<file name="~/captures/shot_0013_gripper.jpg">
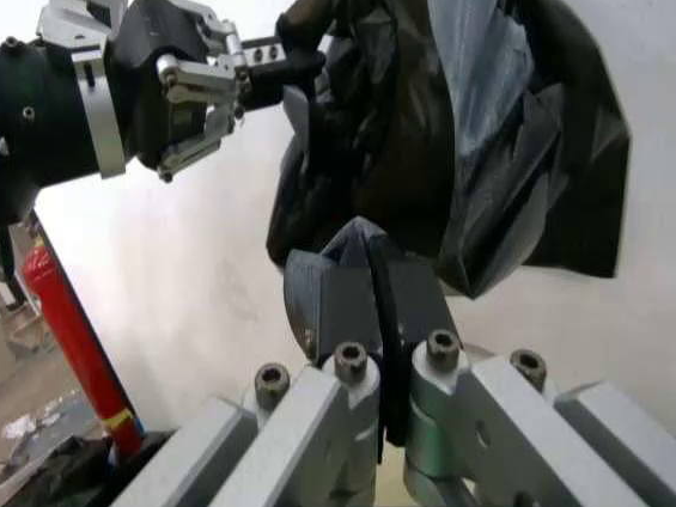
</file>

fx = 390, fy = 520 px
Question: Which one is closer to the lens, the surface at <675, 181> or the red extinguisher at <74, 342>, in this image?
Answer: the surface at <675, 181>

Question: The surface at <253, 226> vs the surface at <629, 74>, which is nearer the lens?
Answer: the surface at <629, 74>

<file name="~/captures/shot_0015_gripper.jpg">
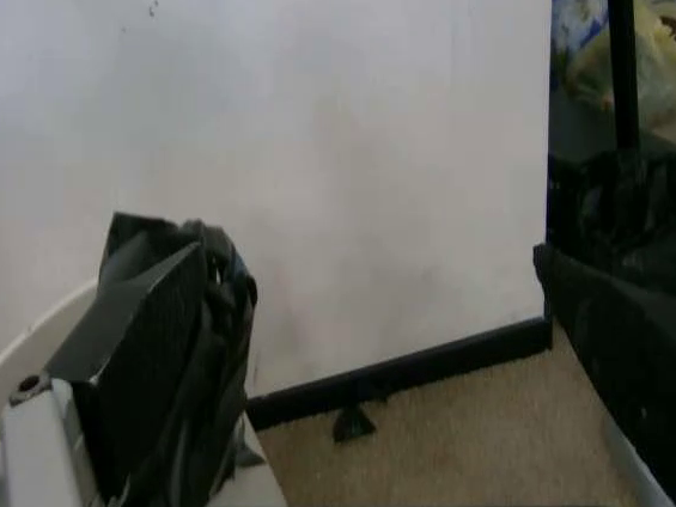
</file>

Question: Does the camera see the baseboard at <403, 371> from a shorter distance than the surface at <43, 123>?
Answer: nope

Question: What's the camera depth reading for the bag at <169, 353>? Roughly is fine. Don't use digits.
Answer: nine centimetres

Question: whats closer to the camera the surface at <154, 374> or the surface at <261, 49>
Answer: the surface at <154, 374>

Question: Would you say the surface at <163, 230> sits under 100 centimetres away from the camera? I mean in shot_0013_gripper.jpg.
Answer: yep

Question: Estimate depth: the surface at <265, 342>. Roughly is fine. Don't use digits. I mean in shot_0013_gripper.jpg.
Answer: sixty-two centimetres

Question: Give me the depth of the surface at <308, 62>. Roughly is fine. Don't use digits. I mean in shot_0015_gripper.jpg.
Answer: forty-seven centimetres

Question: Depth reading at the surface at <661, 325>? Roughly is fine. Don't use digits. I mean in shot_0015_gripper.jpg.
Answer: eight centimetres

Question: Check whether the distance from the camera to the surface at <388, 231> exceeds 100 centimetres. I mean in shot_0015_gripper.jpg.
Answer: nope

